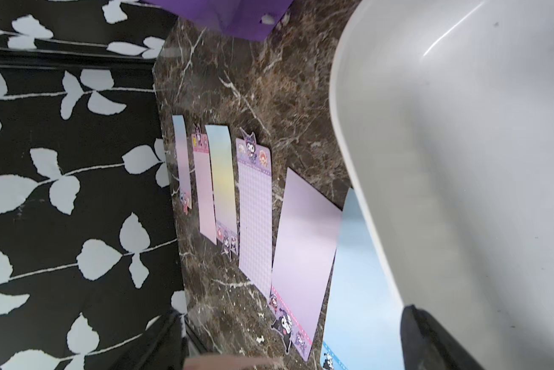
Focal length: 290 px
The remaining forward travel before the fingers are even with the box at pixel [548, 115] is 7.6 cm.
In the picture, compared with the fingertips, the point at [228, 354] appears lower.
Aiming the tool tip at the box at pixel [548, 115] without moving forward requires 12.9 cm to the right and 4.1 cm up.
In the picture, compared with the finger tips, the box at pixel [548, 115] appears higher.
